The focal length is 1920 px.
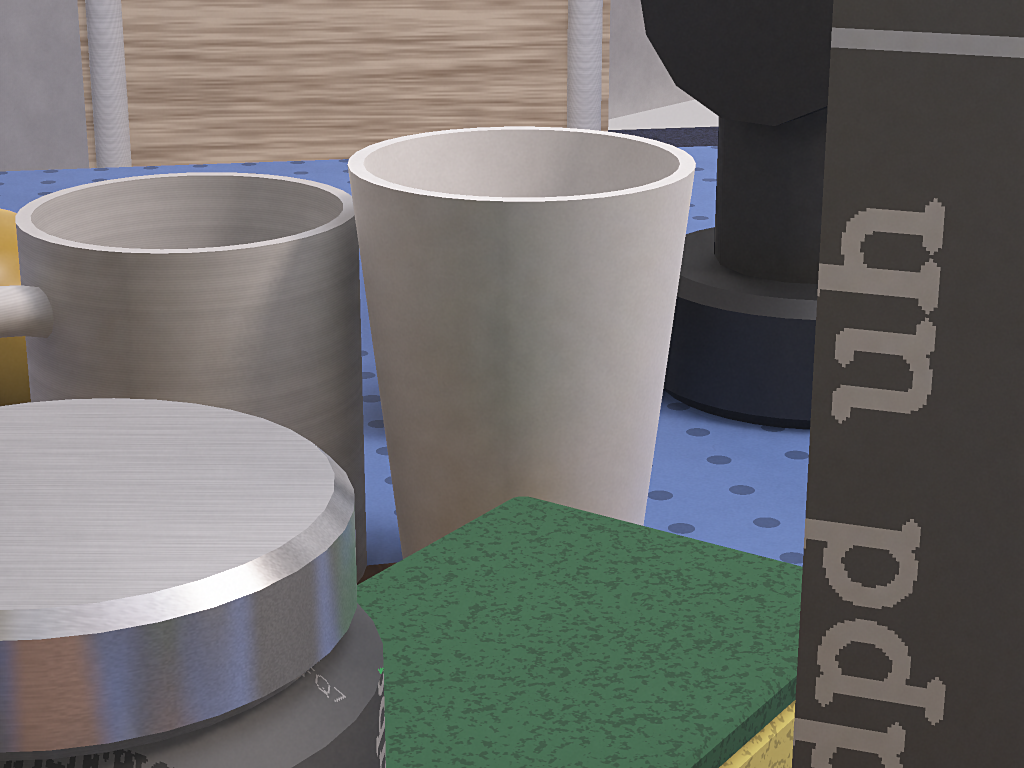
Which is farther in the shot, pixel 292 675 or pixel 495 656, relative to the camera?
pixel 495 656

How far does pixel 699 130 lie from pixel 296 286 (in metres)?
4.564

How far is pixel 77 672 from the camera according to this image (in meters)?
0.170

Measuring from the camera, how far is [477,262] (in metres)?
0.346

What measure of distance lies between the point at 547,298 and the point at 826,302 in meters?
0.162

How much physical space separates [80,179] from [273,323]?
0.432m

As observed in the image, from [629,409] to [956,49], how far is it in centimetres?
19.4

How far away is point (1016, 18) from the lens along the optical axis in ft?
0.572

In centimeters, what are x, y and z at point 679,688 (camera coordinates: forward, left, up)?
(27.9, -2.4, -4.4)

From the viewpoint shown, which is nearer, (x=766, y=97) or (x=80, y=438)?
(x=80, y=438)

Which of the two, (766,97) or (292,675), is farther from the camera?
(766,97)

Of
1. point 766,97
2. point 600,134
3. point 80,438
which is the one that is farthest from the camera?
point 766,97

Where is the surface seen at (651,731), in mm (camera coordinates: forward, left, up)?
(267, -19, -48)

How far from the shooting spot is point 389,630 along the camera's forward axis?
0.297 metres

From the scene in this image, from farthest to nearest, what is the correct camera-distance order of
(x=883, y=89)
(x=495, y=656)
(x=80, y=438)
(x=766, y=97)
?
(x=766, y=97), (x=495, y=656), (x=80, y=438), (x=883, y=89)

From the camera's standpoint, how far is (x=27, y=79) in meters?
3.636

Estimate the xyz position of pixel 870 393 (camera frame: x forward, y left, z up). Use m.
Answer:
(0.190, -0.035, -0.001)

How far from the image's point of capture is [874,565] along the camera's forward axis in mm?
195

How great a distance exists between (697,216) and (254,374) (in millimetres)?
373

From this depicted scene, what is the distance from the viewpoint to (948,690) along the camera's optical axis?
19.7cm

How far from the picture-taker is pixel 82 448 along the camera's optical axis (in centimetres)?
20.7

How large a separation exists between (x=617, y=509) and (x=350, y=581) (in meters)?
0.184

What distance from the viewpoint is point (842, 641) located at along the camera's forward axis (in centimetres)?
19.9
